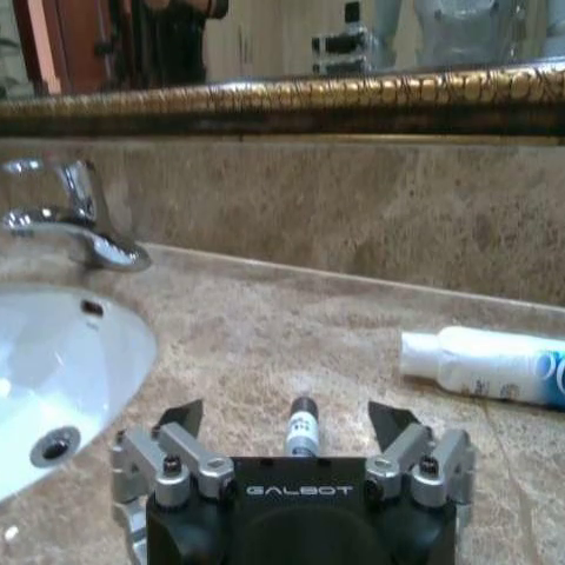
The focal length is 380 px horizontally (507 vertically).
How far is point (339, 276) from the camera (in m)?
0.487
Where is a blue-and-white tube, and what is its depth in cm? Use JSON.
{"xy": [506, 366], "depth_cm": 28.0}
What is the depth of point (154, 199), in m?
0.599
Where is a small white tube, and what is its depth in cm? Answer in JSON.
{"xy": [301, 426], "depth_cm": 25.5}
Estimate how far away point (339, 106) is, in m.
0.435
